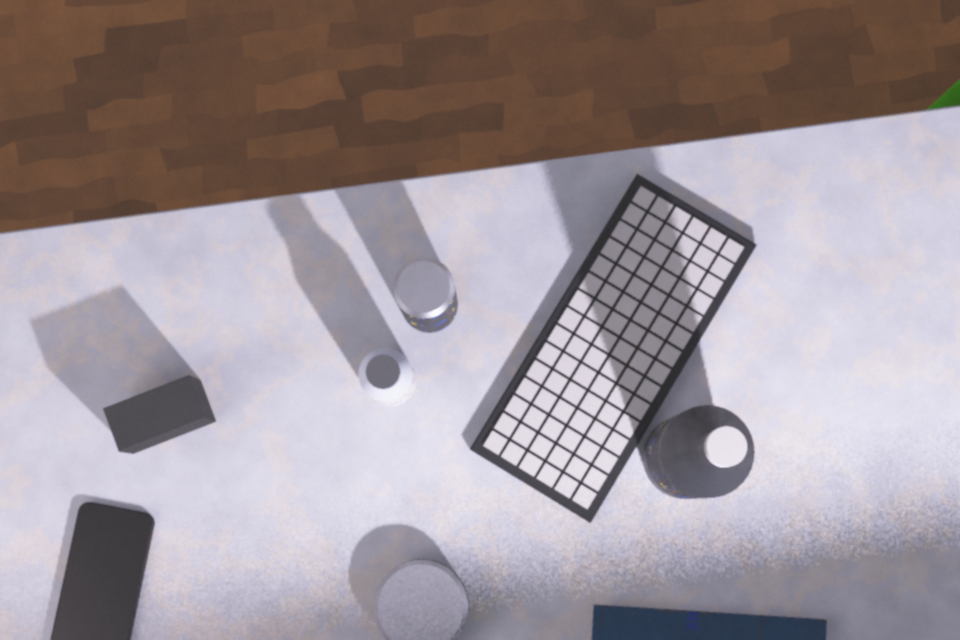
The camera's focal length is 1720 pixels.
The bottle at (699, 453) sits 1.34 m from the camera.
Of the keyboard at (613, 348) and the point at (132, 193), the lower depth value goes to the keyboard at (613, 348).
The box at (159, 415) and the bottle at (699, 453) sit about 0.50 m from each other.
